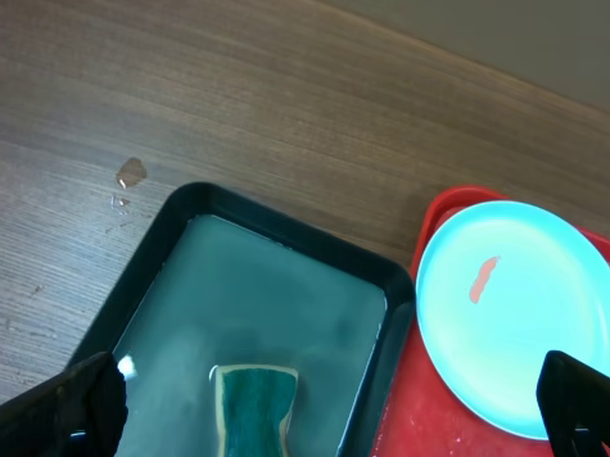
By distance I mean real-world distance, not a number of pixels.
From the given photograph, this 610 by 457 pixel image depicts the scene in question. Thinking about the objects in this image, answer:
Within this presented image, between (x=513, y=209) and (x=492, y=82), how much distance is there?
0.509ft

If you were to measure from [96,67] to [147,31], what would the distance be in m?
0.059

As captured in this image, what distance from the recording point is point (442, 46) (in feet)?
1.418

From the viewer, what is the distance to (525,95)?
42.4 centimetres

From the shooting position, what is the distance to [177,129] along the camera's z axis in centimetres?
35.9

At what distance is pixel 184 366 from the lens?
29.1 cm

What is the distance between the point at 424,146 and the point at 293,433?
26.6cm

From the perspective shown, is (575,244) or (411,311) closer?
(411,311)

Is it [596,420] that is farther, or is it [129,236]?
[129,236]

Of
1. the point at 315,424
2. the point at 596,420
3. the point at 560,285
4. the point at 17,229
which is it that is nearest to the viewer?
the point at 596,420

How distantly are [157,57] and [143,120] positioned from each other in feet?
0.225

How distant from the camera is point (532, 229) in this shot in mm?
356

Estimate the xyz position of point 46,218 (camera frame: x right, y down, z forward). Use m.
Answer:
(-0.190, -0.007, 0.318)

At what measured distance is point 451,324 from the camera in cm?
32.1

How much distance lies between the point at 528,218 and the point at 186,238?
0.289 m

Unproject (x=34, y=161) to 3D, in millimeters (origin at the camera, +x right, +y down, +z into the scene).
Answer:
(-209, -52, 334)

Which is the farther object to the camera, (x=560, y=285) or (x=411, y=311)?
(x=560, y=285)

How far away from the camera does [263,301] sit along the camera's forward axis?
0.313 meters

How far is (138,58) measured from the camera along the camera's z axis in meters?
0.380

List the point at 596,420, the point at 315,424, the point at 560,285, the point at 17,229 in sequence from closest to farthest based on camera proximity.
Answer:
the point at 596,420 → the point at 315,424 → the point at 17,229 → the point at 560,285

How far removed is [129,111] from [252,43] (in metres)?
0.133

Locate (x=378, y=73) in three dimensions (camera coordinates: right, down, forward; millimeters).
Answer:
(73, -153, 408)

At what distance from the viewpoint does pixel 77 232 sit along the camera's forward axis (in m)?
0.317
